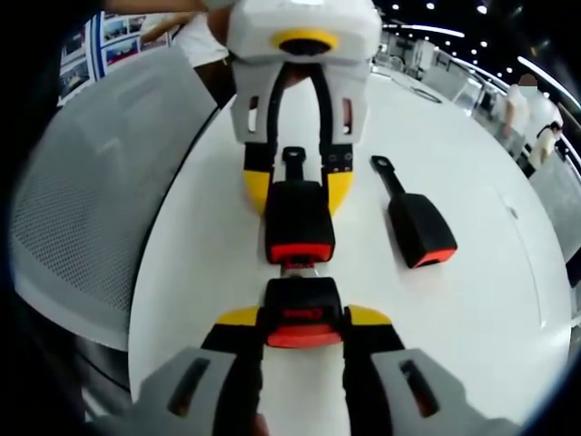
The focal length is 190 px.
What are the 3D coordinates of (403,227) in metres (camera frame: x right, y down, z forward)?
(0.095, 0.004, 0.153)

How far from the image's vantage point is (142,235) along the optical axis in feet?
0.530

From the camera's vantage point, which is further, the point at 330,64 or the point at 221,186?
the point at 221,186

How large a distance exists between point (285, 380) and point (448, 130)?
62.7 cm

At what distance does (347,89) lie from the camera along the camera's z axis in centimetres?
10.2

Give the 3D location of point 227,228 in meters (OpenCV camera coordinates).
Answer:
(-0.063, 0.005, 0.167)

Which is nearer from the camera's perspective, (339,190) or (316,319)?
(316,319)

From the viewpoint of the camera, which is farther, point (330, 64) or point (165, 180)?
point (165, 180)

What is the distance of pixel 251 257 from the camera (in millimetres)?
152

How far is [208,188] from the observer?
0.195 m

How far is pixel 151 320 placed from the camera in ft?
0.368

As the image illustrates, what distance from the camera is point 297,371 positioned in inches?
4.04

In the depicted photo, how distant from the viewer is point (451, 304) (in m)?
0.125

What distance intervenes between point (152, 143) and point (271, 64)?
19.1 centimetres

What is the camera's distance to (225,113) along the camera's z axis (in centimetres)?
31.2

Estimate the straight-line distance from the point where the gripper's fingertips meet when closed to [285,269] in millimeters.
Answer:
34

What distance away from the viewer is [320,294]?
0.377ft

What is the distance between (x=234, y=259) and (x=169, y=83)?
0.290 m

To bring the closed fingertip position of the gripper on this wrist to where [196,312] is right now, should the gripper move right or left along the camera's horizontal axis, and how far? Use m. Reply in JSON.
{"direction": "left", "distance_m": 0.081}

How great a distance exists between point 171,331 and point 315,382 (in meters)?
0.115

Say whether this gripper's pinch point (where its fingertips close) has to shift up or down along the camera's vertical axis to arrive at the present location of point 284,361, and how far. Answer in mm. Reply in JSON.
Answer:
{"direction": "down", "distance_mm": 33}

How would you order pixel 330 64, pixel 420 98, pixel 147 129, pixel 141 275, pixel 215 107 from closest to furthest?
pixel 330 64, pixel 141 275, pixel 147 129, pixel 215 107, pixel 420 98

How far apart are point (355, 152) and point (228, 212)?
181 millimetres

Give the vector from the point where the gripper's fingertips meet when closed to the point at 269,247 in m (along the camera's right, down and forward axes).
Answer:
(-0.023, -0.045, 0.007)

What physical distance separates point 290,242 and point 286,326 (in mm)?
56

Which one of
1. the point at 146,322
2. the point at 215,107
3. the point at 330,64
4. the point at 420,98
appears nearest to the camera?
the point at 330,64

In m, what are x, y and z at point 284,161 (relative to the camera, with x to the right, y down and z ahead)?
(-0.014, -0.073, 0.219)
